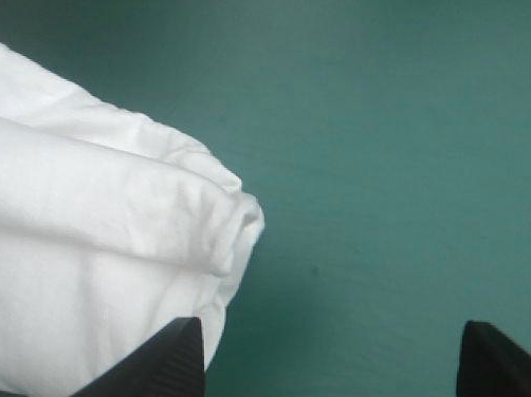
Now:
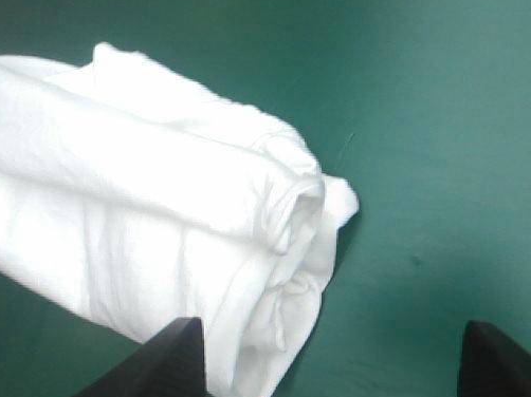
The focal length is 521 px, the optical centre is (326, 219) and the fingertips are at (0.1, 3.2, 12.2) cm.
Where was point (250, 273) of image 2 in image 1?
[177, 299]
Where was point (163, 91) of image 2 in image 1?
[33, 91]
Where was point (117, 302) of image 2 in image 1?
out of view
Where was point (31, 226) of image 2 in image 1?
out of view
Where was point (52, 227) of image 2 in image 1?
out of view
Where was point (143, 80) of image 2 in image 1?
[5, 77]
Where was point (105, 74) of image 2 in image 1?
out of view
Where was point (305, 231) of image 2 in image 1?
[234, 250]
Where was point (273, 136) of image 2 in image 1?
[188, 151]
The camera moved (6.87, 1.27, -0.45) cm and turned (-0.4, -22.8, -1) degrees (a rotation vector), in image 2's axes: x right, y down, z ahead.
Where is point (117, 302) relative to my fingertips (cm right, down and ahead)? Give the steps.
Match in image 1: out of view, so can't triangulate
Depth ≈ 26.5 cm
Right of the camera = (x - centre x) · depth / focal length = (117 - 326) · 26.5 / 521 = -10.6 cm
Down from the camera = (y - centre y) · depth / focal length = (302 - 219) · 26.5 / 521 = 4.2 cm
Offset = (right, down, depth) - fingertips = (-10.6, 4.2, 26.5) - (0.1, 3.2, 12.2) = (-10.7, 1.0, 14.3) cm
Between the fingers? no
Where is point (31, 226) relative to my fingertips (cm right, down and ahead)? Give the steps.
Match in image 1: out of view, so can't triangulate
Depth ≈ 28.0 cm
Right of the camera ≈ -15.7 cm
Down from the camera ≈ 0.4 cm
Offset = (right, down, depth) - fingertips = (-15.7, 0.4, 28.0) - (0.1, 3.2, 12.2) = (-15.8, -2.8, 15.8) cm
Between the fingers? no
